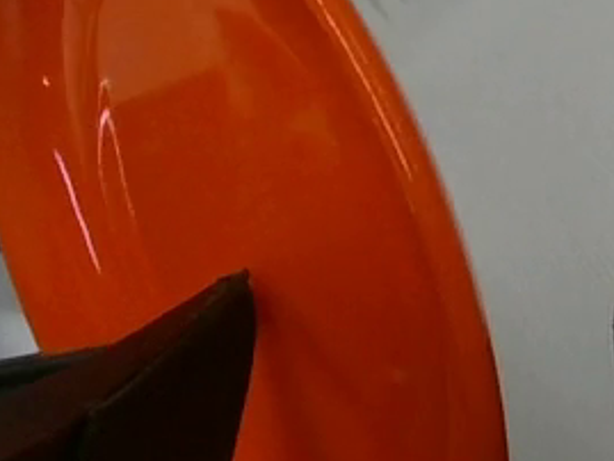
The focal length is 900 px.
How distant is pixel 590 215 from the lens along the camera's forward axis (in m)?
0.472

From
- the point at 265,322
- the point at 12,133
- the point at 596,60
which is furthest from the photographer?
the point at 596,60

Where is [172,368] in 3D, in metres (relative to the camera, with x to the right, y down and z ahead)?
(-0.016, 0.016, 0.113)

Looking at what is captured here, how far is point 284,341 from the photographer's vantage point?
6.63 inches

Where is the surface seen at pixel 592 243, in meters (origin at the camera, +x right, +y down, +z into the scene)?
(0.155, 0.007, 0.471)

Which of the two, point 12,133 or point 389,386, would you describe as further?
point 12,133

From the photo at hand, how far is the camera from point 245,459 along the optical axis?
0.580 feet

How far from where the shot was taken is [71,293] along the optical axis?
20.3 cm

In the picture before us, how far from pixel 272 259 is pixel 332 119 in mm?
33

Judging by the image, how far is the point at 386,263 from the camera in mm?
141

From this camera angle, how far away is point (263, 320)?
172mm

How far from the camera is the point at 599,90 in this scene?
47.4 centimetres

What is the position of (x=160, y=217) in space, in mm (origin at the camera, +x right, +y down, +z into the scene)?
(-28, -3, 186)

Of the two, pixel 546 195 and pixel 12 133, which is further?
pixel 546 195

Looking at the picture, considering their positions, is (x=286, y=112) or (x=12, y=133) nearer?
(x=286, y=112)

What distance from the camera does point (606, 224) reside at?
467mm

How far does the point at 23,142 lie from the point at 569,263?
347mm

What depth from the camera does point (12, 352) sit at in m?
0.719

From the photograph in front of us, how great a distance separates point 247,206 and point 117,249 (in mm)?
43

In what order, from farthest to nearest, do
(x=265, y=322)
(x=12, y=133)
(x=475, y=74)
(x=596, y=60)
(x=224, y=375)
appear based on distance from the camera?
(x=475, y=74) > (x=596, y=60) > (x=12, y=133) > (x=265, y=322) > (x=224, y=375)

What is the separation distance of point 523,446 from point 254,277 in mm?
360

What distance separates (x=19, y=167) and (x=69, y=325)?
35mm
